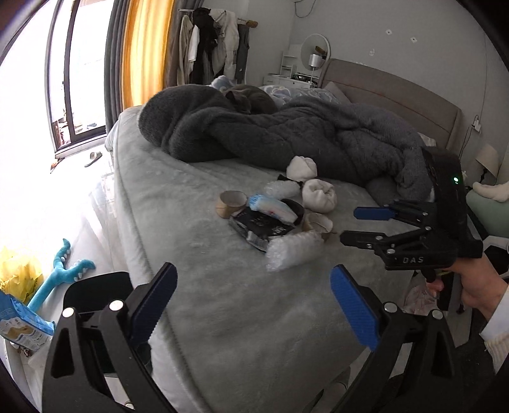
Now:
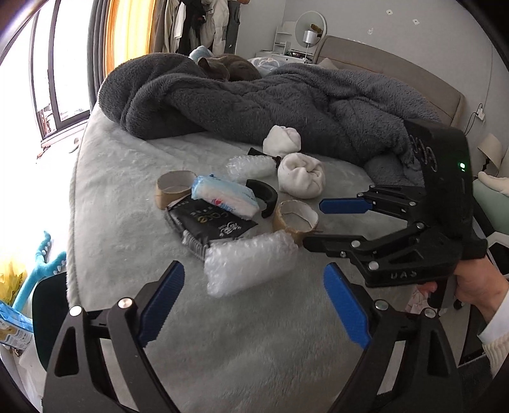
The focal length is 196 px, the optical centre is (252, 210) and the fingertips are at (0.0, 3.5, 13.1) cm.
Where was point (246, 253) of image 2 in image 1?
[295, 241]
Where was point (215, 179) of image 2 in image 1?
[267, 197]
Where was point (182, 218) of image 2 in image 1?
[246, 223]
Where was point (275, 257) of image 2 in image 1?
[312, 245]
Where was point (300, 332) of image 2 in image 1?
[327, 295]
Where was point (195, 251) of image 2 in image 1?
[257, 244]
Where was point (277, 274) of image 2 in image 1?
[312, 257]
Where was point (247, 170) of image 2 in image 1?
[281, 192]
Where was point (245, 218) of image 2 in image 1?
[287, 223]
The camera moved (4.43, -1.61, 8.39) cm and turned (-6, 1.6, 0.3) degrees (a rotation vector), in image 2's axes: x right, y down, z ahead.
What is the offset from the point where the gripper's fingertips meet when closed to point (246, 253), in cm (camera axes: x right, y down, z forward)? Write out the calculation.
Same point in image 1: (295, 241)
Lens distortion: small
With the camera's turn undone = (295, 241) rotated by (6, -1.6, -0.3) degrees = (289, 220)
Shift in x = 289 - 246 = 43 px
Pixels from centre = 289 - 252 = 37 px
Depth = (focal length * move right - pixels from centre * move ahead) / shift = (196 * 4.43 - 37 * 8.39) / 43 = (868.28 - 310.43) / 43 = 557.85 / 43 = 13.0 cm
Right of the camera = (x - centre x) * depth / focal length = (246 - 252) * 13.0 / 196 = -0.4 cm
Down from the camera = (y - centre y) * depth / focal length = (253 - 210) * 13.0 / 196 = 2.9 cm
Offset = (right, down, depth) - fingertips = (-0.4, 2.9, 13.0) - (0.0, 3.5, 13.1) = (-0.4, -0.6, -0.1) cm
Between the fingers? yes
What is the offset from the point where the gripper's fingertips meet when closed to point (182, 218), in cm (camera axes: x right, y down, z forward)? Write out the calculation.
Same point in image 1: (246, 223)
Lens distortion: small
With the camera's turn undone = (246, 223) rotated by (6, -1.6, -0.3) degrees = (241, 202)
Shift in x = 241 - 182 = 59 px
Pixels from centre = 241 - 252 = -11 px
Depth = (focal length * move right - pixels from centre * move ahead) / shift = (196 * 4.43 - (-11) * 8.39) / 59 = (868.28 - (-92.29)) / 59 = 960.57 / 59 = 16.3 cm
Right of the camera: about -6.1 cm
Down from the camera: about 0.7 cm
Offset = (right, down, depth) - fingertips = (-6.1, 0.7, 16.3) - (0.0, 3.5, 13.1) = (-6.1, -2.8, 3.2) cm
Between the fingers? no
